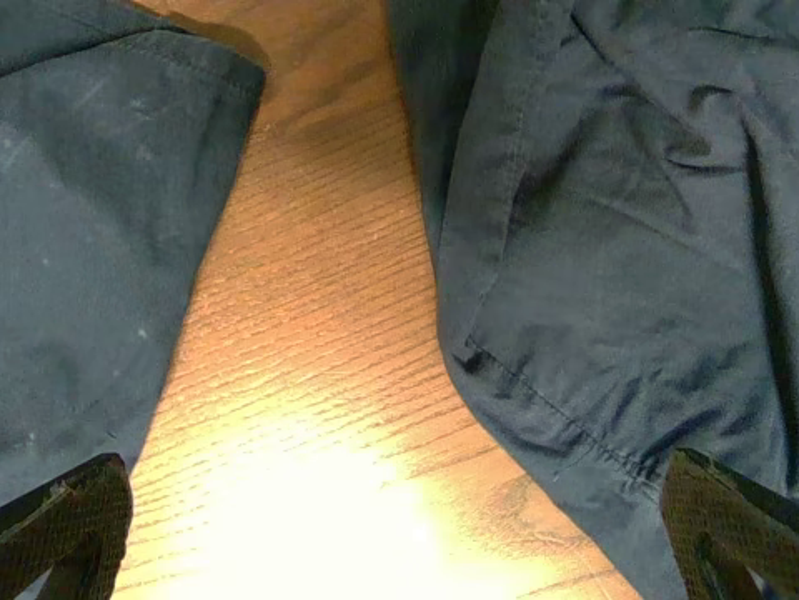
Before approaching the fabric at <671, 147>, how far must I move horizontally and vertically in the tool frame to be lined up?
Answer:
right 11.3 cm and up 3.6 cm
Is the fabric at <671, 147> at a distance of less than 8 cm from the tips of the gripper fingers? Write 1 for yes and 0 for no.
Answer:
0
